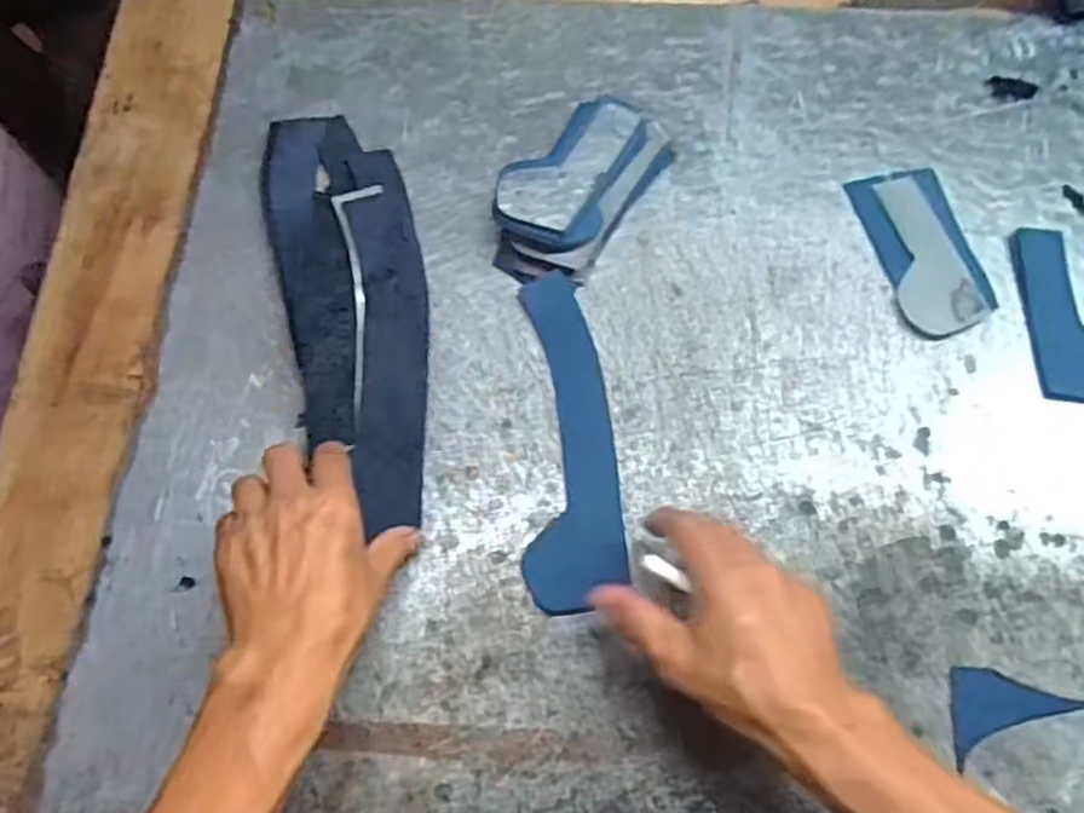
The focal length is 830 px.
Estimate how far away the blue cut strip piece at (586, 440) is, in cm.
54.4
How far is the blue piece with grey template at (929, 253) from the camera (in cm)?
59.7
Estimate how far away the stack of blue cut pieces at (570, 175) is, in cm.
60.1
